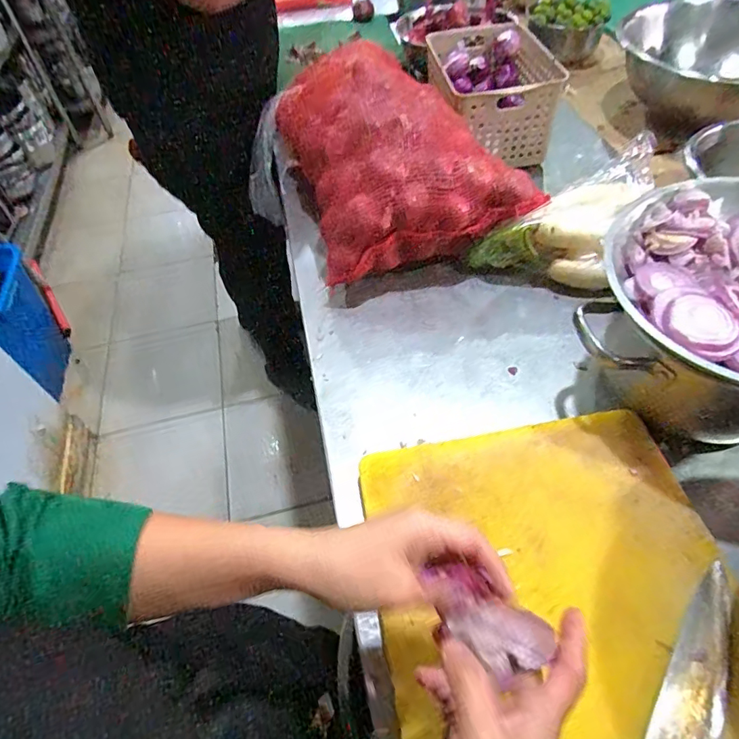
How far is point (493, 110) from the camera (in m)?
0.815
